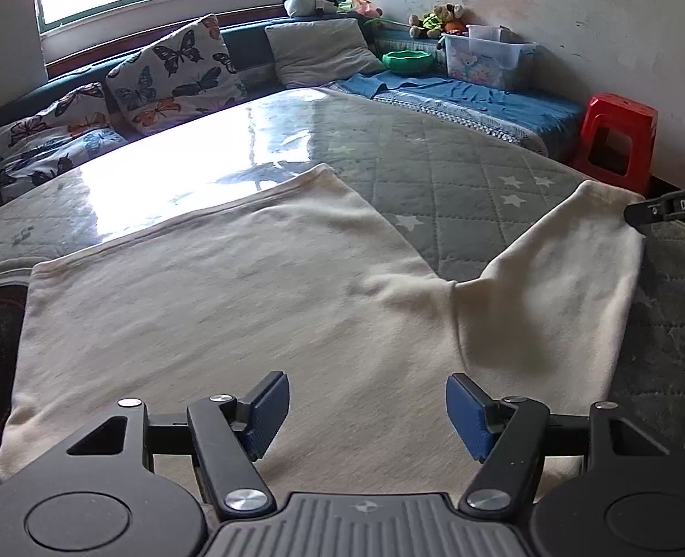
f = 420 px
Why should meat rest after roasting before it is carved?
So it keeps more of its juices.
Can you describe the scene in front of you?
A cream garment is spread out on a grey quilted surface with a star pattern, with my gripper's dark jaws in the foreground. Behind it are cushions, some with butterfly prints, along with a blue-covered seat holding a green bowl and a clear plastic bin. A red stool stands on the right, and bright light reflects off the surface.
Next: depth of the spot at pixel [638, 113] minus depth of the cream garment @ [231, 311].
928 millimetres
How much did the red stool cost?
I can't tell the red stool's price from the photo.
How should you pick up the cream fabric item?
Pinch an edge and lift slowly.
From where the camera sits, does the quilted grey table @ [477, 177] lie nearer than the spot at pixel [320, 14]? Return a boolean.
true
